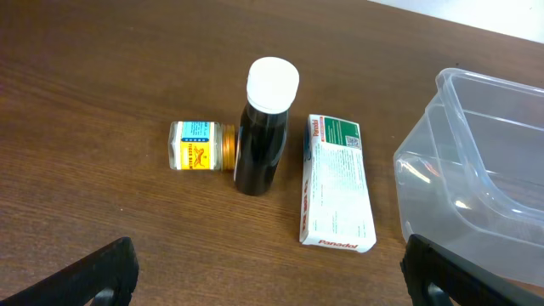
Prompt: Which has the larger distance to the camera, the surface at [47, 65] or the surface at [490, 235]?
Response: The surface at [47, 65] is deeper.

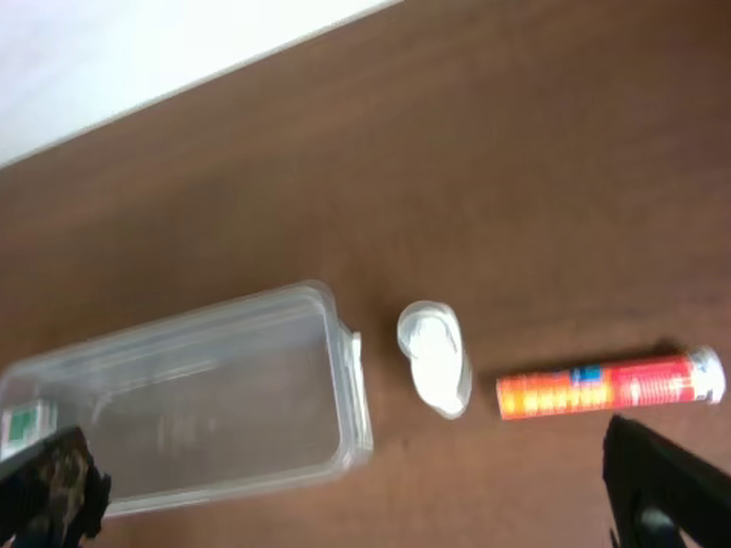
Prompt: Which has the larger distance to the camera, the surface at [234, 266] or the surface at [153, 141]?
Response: The surface at [153, 141] is deeper.

